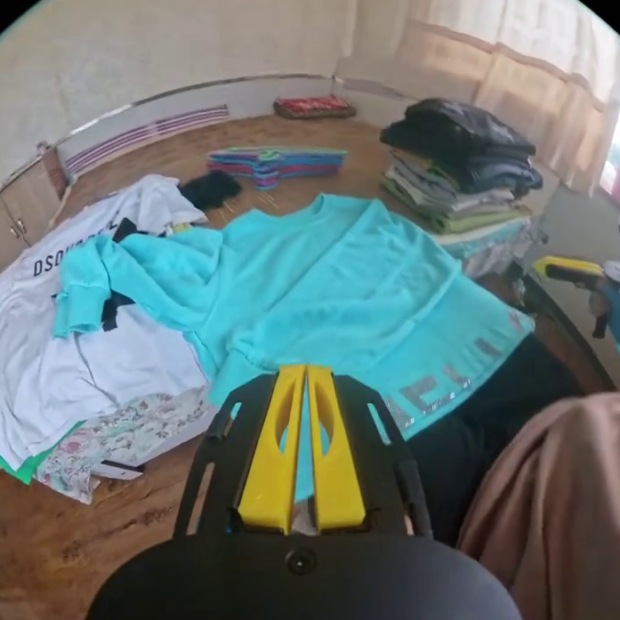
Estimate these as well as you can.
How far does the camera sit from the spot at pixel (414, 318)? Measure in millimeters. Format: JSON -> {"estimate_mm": 420}
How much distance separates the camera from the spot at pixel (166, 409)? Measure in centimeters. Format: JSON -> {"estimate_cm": 54.0}
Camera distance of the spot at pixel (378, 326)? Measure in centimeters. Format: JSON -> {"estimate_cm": 41.2}
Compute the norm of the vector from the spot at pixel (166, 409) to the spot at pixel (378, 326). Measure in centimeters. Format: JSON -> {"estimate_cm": 54.3}
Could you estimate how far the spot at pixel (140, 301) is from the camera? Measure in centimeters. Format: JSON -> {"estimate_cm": 38.8}
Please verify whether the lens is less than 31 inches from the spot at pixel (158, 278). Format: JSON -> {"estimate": true}
